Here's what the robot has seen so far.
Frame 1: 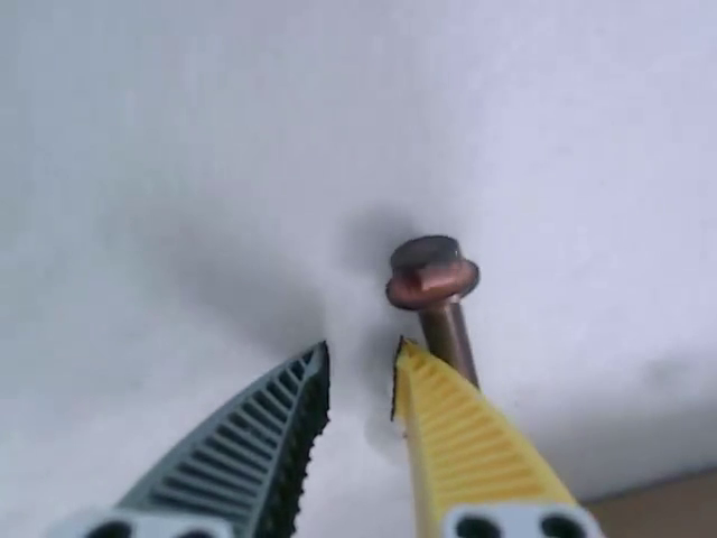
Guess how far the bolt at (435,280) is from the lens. The camera is 119 millimeters from the bolt at (435,280).
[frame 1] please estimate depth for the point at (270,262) Depth: 119 millimeters.
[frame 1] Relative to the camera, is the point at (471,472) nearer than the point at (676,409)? yes
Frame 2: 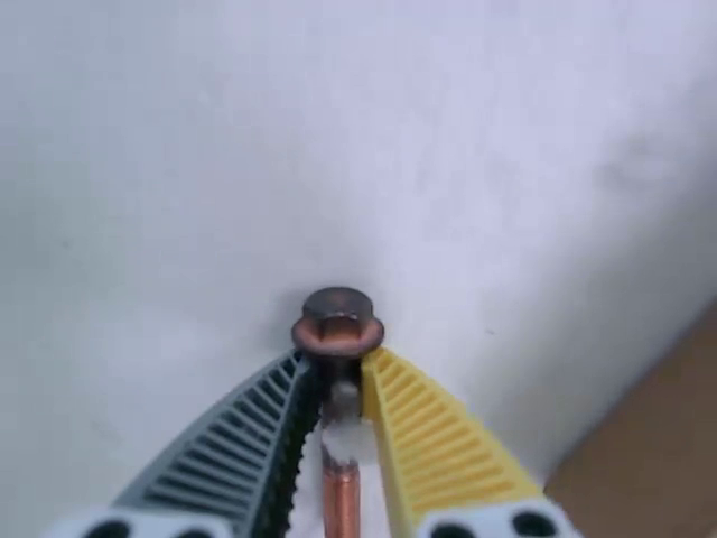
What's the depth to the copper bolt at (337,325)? Around 110 millimeters.
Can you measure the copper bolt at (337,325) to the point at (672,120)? The distance is about 82 millimeters.
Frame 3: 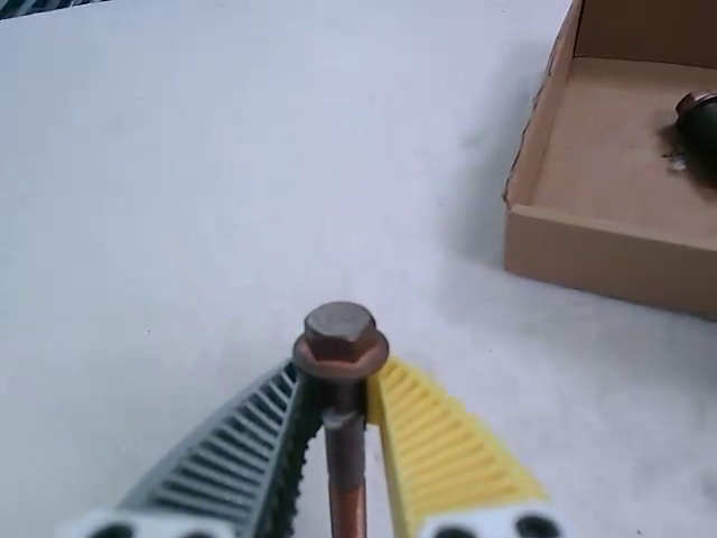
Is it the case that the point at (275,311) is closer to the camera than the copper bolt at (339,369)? no
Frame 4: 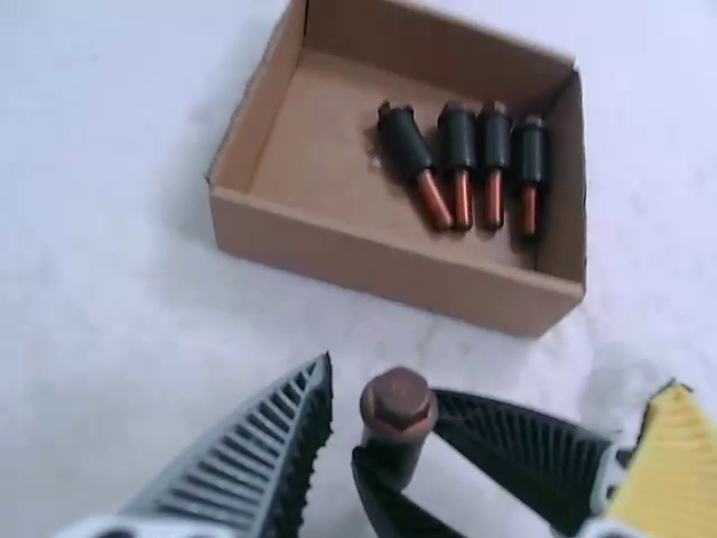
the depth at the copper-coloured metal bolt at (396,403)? 127 millimeters or so.
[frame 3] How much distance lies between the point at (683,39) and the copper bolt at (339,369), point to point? ~248 millimeters
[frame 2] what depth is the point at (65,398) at It's roughly 129 millimeters from the lens.
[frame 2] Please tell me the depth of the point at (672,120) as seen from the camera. Roughly 105 millimeters from the viewpoint.
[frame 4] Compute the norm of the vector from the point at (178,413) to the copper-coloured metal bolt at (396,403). Straight line: 105 millimeters.
